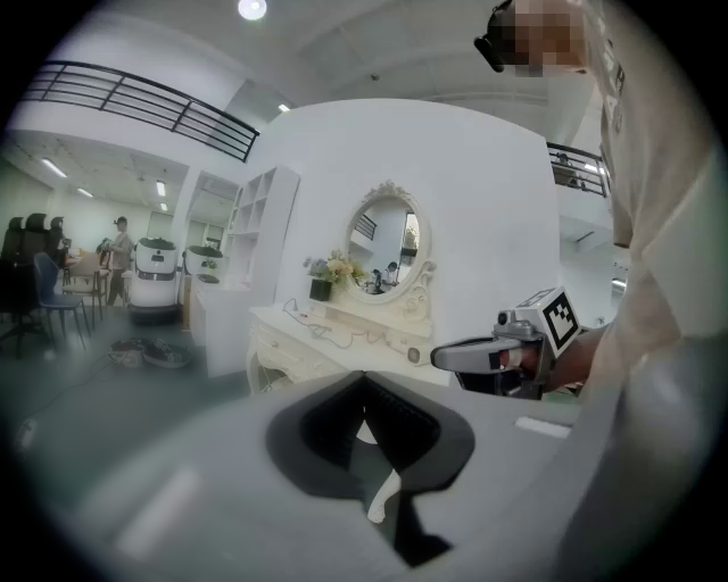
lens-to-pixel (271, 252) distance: 145.8cm
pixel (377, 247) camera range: 102.8cm
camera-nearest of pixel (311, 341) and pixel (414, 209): pixel (311, 341)
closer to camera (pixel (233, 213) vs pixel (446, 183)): pixel (446, 183)
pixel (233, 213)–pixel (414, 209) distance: 224.9cm
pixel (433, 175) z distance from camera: 82.6cm
